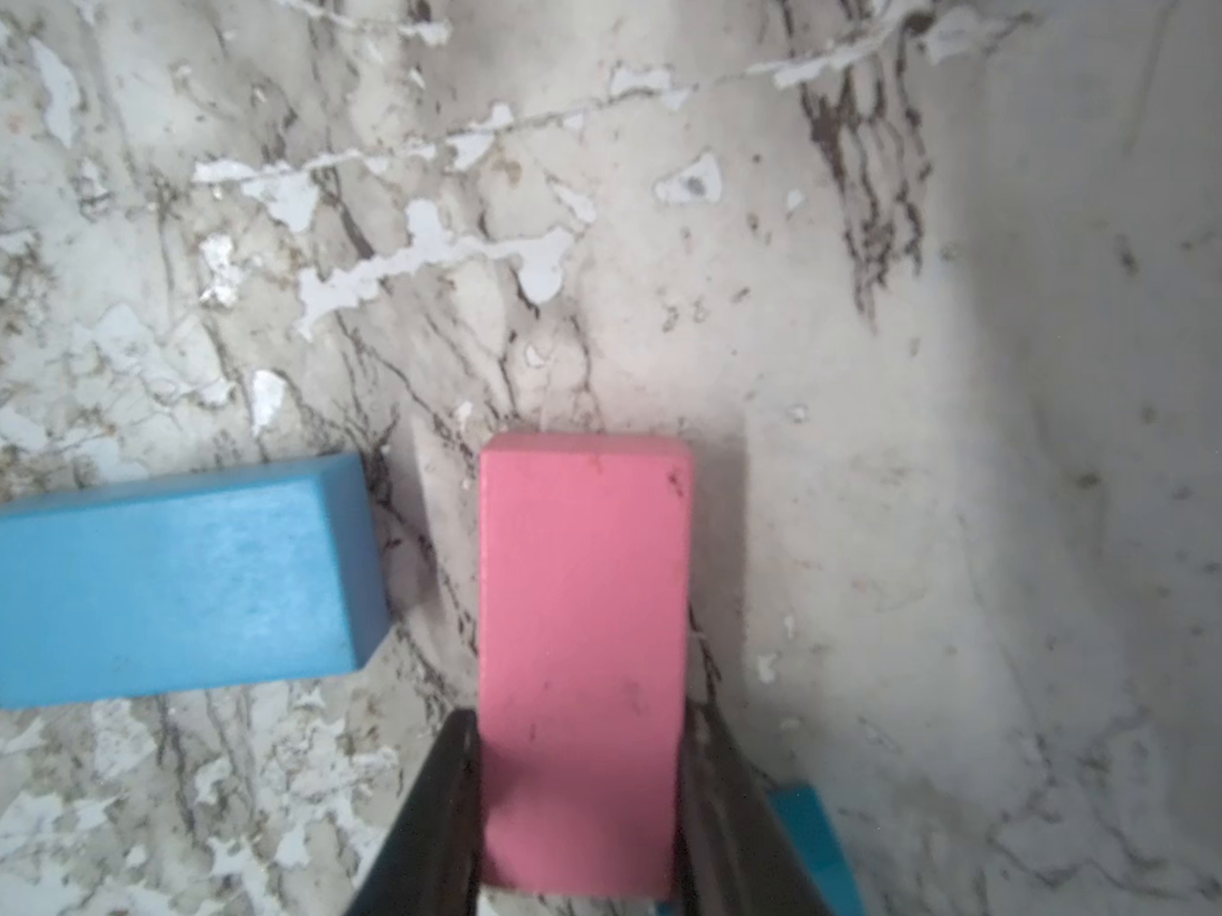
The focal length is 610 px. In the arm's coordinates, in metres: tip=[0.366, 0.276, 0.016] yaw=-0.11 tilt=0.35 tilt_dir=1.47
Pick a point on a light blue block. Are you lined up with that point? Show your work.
Light blue block: at (165, 583)
Going straight down, the gripper lands at: (569, 749)
Gap right in the image ~ -0.058 m
Gap up in the image ~ 0.026 m
Image right, in the arm's axes = (cos(yaw), sin(yaw)) = (cos(-0.11), sin(-0.11)) = (0.994, -0.110)
Image up, in the arm's axes = (-sin(yaw), cos(yaw)) = (0.110, 0.994)
Move = gap right * image right + gap up * image up = -0.058 * (0.994, -0.110) + 0.026 * (0.110, 0.994) = (-0.055, 0.032) m
Target = tip + move = (0.366, 0.276) + (-0.055, 0.032) = (0.311, 0.308) m
Length of the move = sqrt((-0.055)**2 + 0.032**2) = 0.064 m
Lined up (within 0.02 m)? 0.064 >= 0.02, so no
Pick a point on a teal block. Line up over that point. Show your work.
Teal block: at (811, 832)
Going straight down, the gripper lands at: (569, 749)
Gap right in the image ~ 0.039 m
Gap up in the image ~ -0.013 m
Image right, in the arm's axes = (cos(yaw), sin(yaw)) = (cos(-0.11), sin(-0.11)) = (0.994, -0.110)
Image up, in the arm's axes = (-sin(yaw), cos(yaw)) = (0.110, 0.994)
Move = gap right * image right + gap up * image up = 0.039 * (0.994, -0.110) + (-0.013) * (0.110, 0.994) = (0.037, -0.017) m
Target = tip + move = (0.366, 0.276) + (0.037, -0.017) = (0.403, 0.259) m
Length of the move = sqrt(0.037**2 + (-0.017)**2) = 0.041 m
Lined up before moving (within 0.02 m)? 0.041 >= 0.02, so no
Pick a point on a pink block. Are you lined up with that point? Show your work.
Pink block: at (581, 662)
Going straight down, the gripper lands at: (569, 749)
Gap right in the image ~ 0.002 m
Gap up in the image ~ 0.019 m
Image right, in the arm's axes = (cos(yaw), sin(yaw)) = (cos(-0.11), sin(-0.11)) = (0.994, -0.110)
Image up, in the arm's axes = (-sin(yaw), cos(yaw)) = (0.110, 0.994)
Move = gap right * image right + gap up * image up = 0.002 * (0.994, -0.110) + 0.019 * (0.110, 0.994) = (0.004, 0.019) m
Target = tip + move = (0.366, 0.276) + (0.004, 0.019) = (0.370, 0.295) m
Length of the move = sqrt(0.004**2 + 0.019**2) = 0.019 m
Lined up (within 0.02 m)? 0.019 < 0.02, so yes
